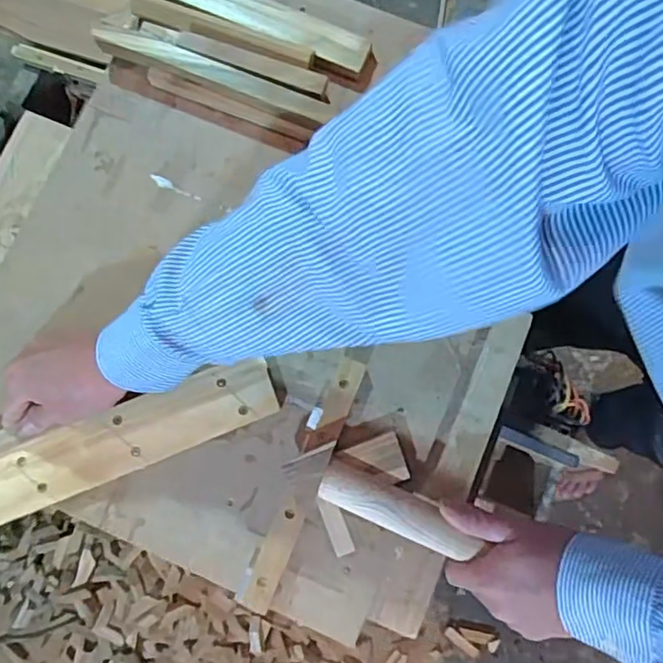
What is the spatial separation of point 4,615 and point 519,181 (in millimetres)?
1553

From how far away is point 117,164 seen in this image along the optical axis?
0.625 metres

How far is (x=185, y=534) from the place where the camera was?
58.5 cm

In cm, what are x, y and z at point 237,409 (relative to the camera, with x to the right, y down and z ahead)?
(-9.2, 7.4, 58.2)

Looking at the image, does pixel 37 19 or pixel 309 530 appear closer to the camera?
pixel 309 530

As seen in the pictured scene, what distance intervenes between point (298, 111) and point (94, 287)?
27.5 centimetres

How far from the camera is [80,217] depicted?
62.1cm

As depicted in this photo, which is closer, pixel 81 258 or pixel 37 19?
pixel 81 258

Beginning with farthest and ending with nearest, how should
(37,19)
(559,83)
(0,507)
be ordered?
(37,19), (0,507), (559,83)

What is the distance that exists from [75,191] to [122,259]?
0.307ft

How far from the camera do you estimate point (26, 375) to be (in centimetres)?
51.1

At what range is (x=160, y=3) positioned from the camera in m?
0.617

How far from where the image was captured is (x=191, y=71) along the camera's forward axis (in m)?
0.595

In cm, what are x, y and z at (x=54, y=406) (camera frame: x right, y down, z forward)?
(-24.3, 6.4, 52.3)

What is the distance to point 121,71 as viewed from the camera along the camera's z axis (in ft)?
2.085

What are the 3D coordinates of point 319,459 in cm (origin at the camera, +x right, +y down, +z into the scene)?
(-1.1, 11.5, 54.9)

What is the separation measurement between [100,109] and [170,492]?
1.355ft

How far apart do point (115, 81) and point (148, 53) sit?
0.065m

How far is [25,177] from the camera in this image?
64.9 cm

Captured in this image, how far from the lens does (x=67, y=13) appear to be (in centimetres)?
99.7

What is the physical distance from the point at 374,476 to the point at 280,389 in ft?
0.401

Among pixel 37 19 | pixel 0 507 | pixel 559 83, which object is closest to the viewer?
pixel 559 83

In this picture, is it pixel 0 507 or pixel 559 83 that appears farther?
pixel 0 507
